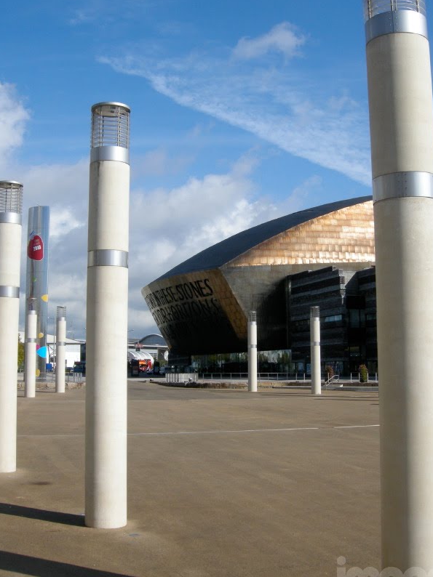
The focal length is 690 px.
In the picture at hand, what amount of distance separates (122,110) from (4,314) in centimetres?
524

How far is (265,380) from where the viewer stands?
70.6 m

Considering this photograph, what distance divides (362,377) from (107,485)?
53217 millimetres

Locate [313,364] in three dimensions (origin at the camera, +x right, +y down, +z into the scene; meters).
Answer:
(6.32, 4.97, 45.06)

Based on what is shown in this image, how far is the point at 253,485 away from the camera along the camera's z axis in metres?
11.6

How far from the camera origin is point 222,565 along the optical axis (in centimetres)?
731

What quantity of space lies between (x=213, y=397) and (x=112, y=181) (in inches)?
1207

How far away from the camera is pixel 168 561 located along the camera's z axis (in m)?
7.40

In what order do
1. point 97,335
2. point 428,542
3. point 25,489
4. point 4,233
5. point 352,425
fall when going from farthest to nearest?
point 352,425, point 4,233, point 25,489, point 97,335, point 428,542

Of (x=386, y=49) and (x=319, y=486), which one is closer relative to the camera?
(x=386, y=49)

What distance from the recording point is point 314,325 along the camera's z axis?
46181 mm

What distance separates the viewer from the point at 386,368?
5745 mm

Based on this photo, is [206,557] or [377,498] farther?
[377,498]

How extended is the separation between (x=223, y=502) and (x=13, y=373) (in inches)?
188

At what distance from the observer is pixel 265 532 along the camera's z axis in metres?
8.64

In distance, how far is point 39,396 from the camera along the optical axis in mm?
39111

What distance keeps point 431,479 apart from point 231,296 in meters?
72.9

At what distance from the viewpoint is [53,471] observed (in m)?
12.8

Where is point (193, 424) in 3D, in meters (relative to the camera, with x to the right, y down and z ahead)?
(-0.74, 4.32, 21.84)

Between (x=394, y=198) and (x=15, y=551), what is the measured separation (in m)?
5.54

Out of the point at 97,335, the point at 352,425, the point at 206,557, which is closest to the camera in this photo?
the point at 206,557

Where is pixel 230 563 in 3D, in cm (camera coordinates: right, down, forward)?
(15, 293, 735)
